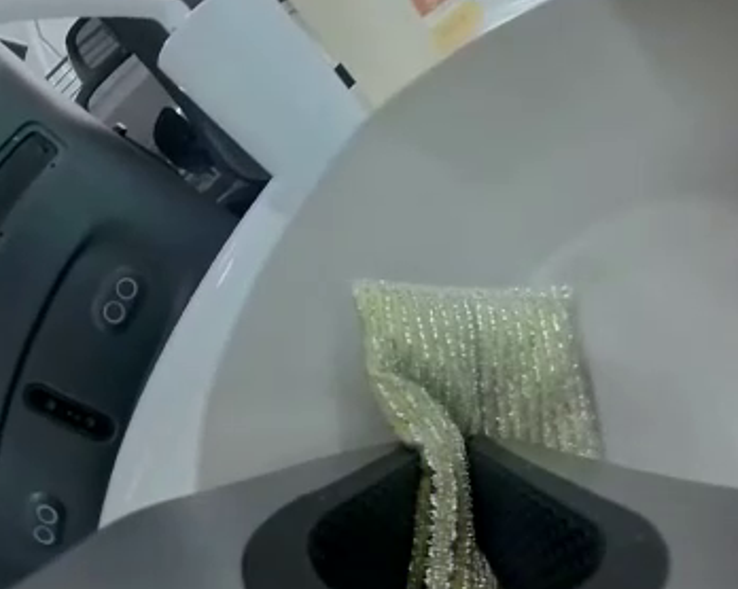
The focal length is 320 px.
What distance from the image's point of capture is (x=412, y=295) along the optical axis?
12.9cm

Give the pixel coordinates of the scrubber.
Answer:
(488,361)

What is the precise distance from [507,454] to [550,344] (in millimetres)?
54

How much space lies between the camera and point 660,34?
0.239ft

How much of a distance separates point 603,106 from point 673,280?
81mm

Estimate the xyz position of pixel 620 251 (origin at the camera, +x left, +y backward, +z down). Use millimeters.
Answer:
(-104, -106, -19)

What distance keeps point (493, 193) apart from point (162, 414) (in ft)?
0.619

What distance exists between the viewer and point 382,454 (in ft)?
0.325

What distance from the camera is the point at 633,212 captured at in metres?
0.104

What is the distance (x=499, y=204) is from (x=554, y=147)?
35mm

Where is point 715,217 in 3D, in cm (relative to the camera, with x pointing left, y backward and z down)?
(-13.8, -8.0, -3.3)

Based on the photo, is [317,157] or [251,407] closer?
[251,407]

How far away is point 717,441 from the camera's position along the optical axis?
0.208 feet

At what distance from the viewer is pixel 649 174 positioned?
0.322ft

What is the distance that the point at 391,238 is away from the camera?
12.3 cm

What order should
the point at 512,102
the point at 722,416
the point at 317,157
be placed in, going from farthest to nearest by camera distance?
the point at 317,157 > the point at 512,102 > the point at 722,416

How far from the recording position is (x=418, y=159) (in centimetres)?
12.1

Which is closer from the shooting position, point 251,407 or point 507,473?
point 507,473
